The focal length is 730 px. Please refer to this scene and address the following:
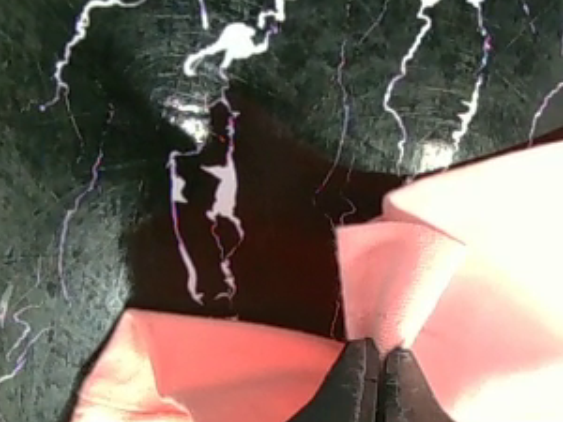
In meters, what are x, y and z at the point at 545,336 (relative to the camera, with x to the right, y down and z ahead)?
(0.092, 0.044, 0.244)

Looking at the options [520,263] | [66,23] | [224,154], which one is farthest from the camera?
[520,263]

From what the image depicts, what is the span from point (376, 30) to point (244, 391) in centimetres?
10.6

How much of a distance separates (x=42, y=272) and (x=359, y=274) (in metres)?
0.088

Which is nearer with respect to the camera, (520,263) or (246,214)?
(246,214)

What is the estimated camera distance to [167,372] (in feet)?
0.681

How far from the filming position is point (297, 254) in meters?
0.216

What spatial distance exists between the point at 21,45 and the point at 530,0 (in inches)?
5.47

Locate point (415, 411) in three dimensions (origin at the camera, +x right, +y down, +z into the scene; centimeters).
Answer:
(1.8, 2.8, 9.8)

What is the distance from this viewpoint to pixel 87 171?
191mm

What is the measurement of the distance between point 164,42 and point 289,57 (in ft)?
0.106

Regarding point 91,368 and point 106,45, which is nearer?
point 106,45

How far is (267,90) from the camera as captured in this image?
7.82 inches

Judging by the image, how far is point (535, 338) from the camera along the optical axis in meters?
0.243

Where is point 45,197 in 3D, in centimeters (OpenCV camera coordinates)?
(-5.7, -0.3, 19.0)

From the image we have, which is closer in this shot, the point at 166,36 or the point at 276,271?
the point at 166,36

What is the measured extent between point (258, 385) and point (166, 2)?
0.340 feet

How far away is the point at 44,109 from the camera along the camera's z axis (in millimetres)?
184

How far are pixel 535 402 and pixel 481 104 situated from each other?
0.114 m

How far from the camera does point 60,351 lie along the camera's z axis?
203mm

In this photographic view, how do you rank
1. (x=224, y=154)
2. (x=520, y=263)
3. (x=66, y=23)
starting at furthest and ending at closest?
(x=520, y=263)
(x=224, y=154)
(x=66, y=23)

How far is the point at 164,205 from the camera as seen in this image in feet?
0.654

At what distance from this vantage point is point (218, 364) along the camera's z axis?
0.684 feet
